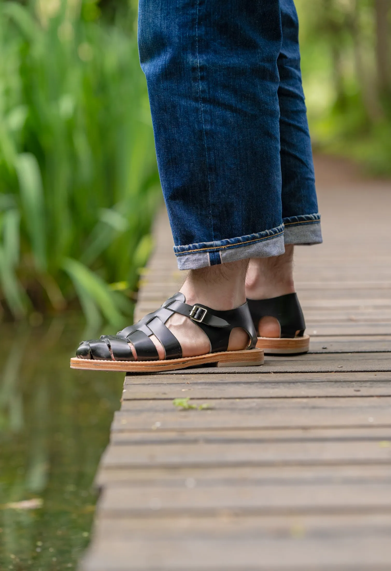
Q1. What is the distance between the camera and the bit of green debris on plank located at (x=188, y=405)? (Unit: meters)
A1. 1.407m

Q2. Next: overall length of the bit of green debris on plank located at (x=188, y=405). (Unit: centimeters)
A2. 5.0cm

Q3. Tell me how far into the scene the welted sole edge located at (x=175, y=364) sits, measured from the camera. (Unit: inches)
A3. 62.1in

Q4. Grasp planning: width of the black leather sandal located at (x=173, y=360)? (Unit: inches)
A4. 3.9in

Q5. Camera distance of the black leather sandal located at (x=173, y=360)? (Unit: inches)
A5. 61.9in

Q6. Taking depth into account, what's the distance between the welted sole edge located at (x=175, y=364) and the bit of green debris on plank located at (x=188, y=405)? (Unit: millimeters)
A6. 177mm

